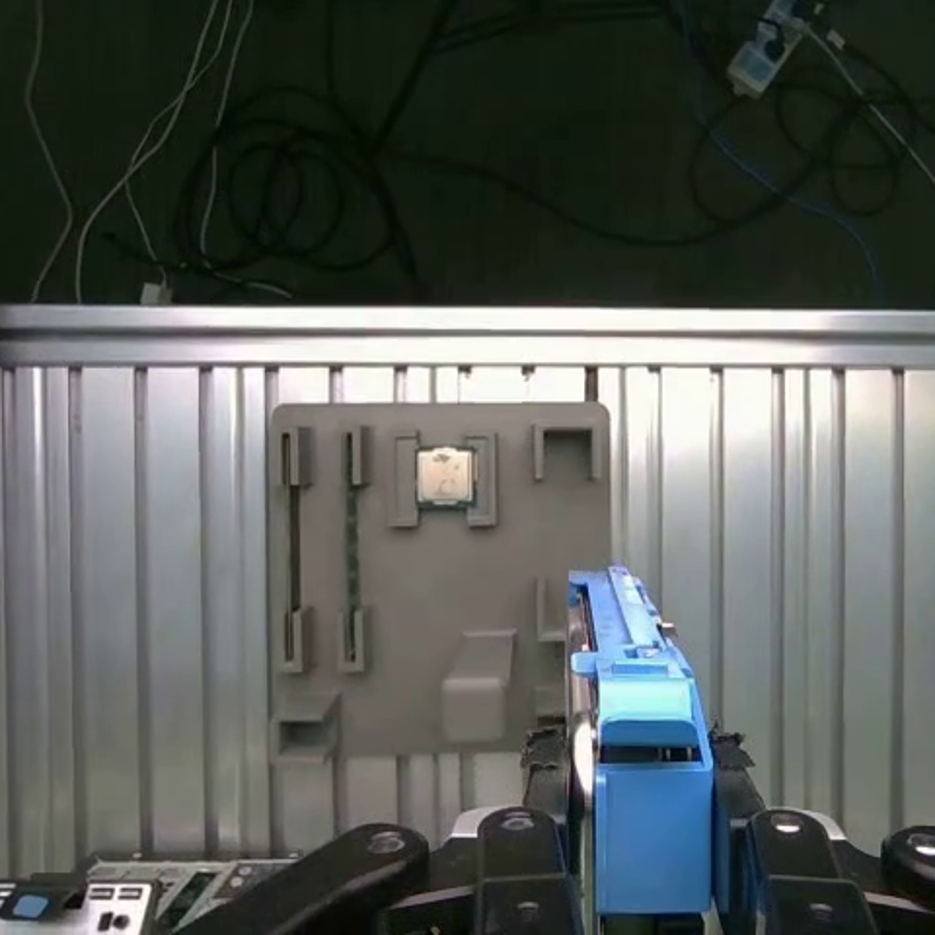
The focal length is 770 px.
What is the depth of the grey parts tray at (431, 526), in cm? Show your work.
Physical span ~ 21.2 cm
Edge pixels: (439, 406), (439, 750)
Apparent span = 750 - 406 = 344 px
Distance from the camera = focal length * physical span / apparent span = 770 * 21.2 / 344 = 47.5 cm
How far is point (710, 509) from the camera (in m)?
0.489
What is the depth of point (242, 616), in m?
0.473
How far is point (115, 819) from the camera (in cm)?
47.0
